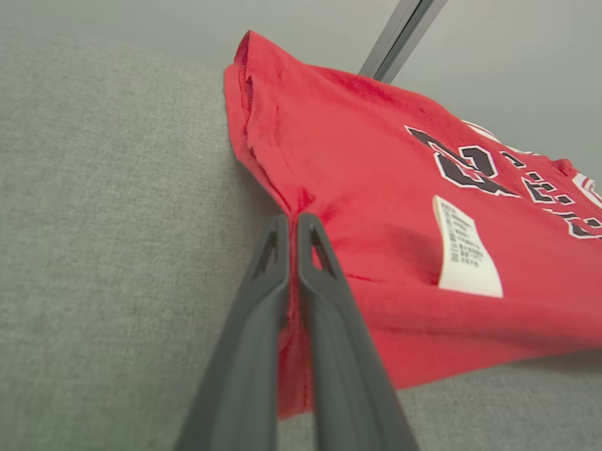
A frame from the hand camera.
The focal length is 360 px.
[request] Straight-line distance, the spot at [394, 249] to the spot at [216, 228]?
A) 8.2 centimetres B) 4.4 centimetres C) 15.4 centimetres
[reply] A)
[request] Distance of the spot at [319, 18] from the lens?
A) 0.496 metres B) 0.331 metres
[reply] A)
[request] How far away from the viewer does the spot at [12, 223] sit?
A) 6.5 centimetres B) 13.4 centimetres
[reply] B)
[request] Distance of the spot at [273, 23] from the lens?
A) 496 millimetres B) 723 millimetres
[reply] A)
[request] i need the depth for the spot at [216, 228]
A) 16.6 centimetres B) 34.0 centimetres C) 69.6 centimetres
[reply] A)
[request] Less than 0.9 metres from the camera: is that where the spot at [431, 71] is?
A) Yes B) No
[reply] A)
